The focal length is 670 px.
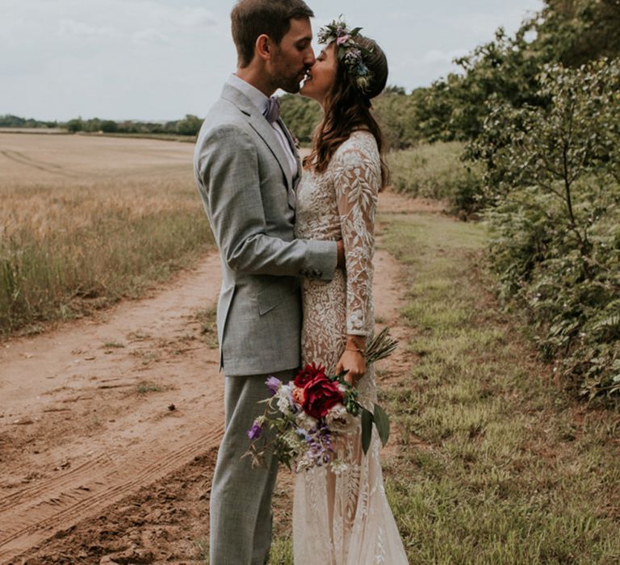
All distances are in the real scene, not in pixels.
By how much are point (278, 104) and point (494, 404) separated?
3.28 metres

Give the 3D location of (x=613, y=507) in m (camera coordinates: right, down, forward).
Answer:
(1.69, 1.25, 3.70)

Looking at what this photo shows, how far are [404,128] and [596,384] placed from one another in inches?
1467

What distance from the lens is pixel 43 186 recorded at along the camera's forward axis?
20.0m

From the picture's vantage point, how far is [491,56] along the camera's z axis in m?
24.5

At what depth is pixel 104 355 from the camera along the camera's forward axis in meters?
6.68

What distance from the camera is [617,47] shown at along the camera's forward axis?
2664 centimetres

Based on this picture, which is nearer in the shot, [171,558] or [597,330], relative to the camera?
[171,558]

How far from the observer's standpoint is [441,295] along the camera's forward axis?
8797mm

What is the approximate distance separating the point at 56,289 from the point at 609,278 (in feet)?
20.5

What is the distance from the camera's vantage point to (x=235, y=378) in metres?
2.65

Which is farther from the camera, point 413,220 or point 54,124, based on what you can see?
point 54,124

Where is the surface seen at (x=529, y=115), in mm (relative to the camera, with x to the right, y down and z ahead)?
(2378, -1802, 7207)

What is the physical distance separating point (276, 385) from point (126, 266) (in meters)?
7.98

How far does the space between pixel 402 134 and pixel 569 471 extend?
38577 millimetres

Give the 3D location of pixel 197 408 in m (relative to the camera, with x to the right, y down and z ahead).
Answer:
(-0.90, 1.01, 5.34)

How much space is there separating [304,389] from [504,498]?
2100mm

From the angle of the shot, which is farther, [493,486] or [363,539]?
[493,486]

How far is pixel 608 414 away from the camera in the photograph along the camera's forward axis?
189 inches

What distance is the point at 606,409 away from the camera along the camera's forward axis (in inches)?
193

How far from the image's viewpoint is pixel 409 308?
322 inches

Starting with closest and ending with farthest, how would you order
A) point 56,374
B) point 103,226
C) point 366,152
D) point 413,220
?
point 366,152, point 56,374, point 103,226, point 413,220

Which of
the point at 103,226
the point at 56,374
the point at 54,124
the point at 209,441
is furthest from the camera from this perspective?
the point at 54,124
